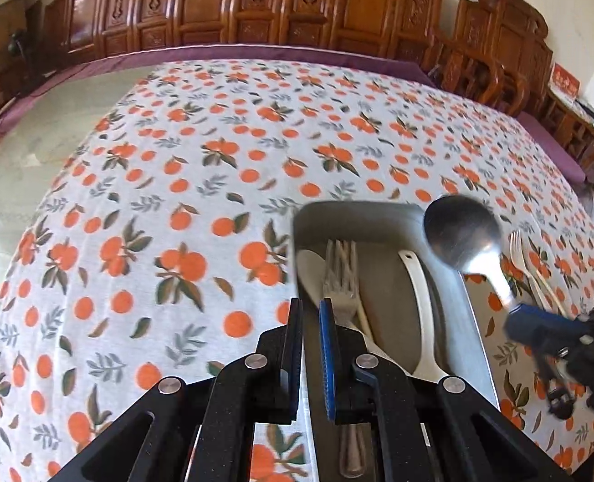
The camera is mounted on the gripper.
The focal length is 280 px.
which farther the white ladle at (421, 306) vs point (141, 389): The white ladle at (421, 306).
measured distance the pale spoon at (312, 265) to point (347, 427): 0.12 m.
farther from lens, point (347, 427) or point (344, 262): Point (344, 262).
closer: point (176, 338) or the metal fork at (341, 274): Point (176, 338).
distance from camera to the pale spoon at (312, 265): 0.21 m.
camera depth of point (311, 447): 0.15 m.
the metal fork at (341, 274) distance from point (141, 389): 0.18 m.
